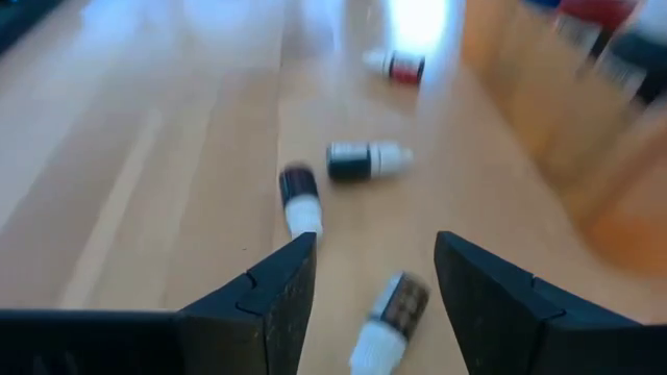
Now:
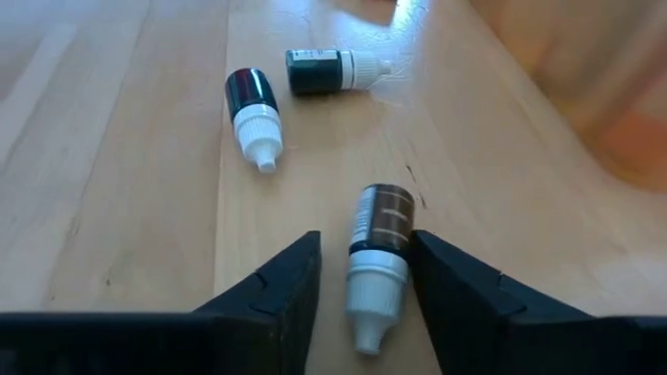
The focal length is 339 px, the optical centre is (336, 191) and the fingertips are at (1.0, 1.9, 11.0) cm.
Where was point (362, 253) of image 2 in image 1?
[375, 323]
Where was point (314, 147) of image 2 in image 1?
[347, 228]
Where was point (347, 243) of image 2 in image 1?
[366, 309]
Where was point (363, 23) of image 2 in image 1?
[391, 109]
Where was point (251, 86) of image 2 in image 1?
[300, 183]
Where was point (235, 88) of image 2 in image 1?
[287, 183]
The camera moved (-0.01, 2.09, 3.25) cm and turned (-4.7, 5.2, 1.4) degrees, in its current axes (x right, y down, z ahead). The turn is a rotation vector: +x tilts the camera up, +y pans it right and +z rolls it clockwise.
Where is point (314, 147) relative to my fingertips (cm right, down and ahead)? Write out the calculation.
In image 1: (347, 228)
Lens distortion: small
Corrected for the turn = (347, 228) rotated by (4.7, -5.2, -1.4) degrees = (317, 200)
Shift in y = 200 - 147 = 53 px
Pixels from centre = 200 - 191 = 9 px
Depth = (focal length * move down - pixels from centre * move ahead) / shift = (339 * 2.09 - 9 * 3.25) / 53 = (708.51 - 29.25) / 53 = 679.26 / 53 = 12.8 cm
Right of the camera = (x - centre x) * depth / focal length = (314 - 336) * 12.8 / 339 = -0.8 cm
Down from the camera = (y - centre y) * depth / focal length = (147 - 191) * 12.8 / 339 = -1.7 cm
Offset = (right, down, depth) - fingertips = (-0.8, -1.7, 12.8) - (1.0, 1.9, 11.0) = (-1.8, -3.6, 1.8) cm
Would closing now pinch that exact spot? no
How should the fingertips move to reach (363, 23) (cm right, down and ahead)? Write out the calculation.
In image 1: (391, 109)
Lens distortion: small
Corrected for the turn = (391, 109) rotated by (4.7, -5.2, -1.4) degrees = (358, 79)
Shift in y = 79 - 23 = 56 px
Pixels from centre = 79 - 191 = -112 px
Depth = (focal length * move down - pixels from centre * move ahead) / shift = (339 * 2.09 - (-112) * 3.25) / 56 = (708.51 - (-364)) / 56 = 1072.51 / 56 = 19.2 cm
Right of the camera = (x - centre x) * depth / focal length = (363 - 336) * 19.2 / 339 = 1.5 cm
Down from the camera = (y - centre y) * depth / focal length = (23 - 191) * 19.2 / 339 = -9.5 cm
Offset = (right, down, depth) - fingertips = (1.5, -9.5, 19.2) - (1.0, 1.9, 11.0) = (0.5, -11.4, 8.2) cm
Would closing now pinch that exact spot? no
